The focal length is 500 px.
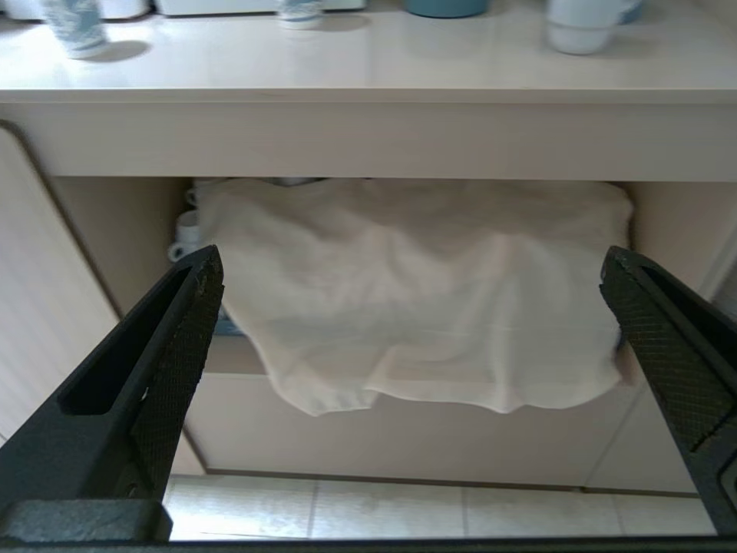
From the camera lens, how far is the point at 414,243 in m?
0.778

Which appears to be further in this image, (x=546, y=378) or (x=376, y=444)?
(x=376, y=444)

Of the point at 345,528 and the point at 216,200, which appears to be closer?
the point at 216,200

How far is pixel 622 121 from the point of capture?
0.501 meters

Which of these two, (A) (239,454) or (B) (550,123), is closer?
(B) (550,123)

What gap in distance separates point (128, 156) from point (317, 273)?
13.36 inches

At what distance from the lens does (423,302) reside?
2.649ft

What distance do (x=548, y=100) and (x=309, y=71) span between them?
0.809 feet

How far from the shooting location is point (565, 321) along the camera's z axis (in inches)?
31.36

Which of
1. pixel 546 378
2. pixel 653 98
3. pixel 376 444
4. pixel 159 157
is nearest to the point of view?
pixel 653 98

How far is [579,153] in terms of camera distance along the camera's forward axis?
1.736 feet

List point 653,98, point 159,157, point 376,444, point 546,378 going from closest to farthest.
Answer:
point 653,98 < point 159,157 < point 546,378 < point 376,444

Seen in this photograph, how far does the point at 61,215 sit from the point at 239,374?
0.371 metres

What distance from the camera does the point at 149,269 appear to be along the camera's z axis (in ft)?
2.730

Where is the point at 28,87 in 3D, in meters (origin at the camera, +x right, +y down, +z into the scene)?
(-0.355, -0.198, 0.526)

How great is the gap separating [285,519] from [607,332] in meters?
0.762

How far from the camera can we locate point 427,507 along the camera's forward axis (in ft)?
3.528

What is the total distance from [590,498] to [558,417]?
332 mm

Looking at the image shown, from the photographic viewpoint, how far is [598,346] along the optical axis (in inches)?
31.68

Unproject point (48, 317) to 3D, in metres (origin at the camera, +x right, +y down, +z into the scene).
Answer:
(-0.487, 0.062, 0.763)

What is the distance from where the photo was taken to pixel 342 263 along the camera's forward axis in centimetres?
81.0

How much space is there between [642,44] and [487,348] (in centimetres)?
46.4

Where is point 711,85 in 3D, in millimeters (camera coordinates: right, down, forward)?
(331, -184, 479)
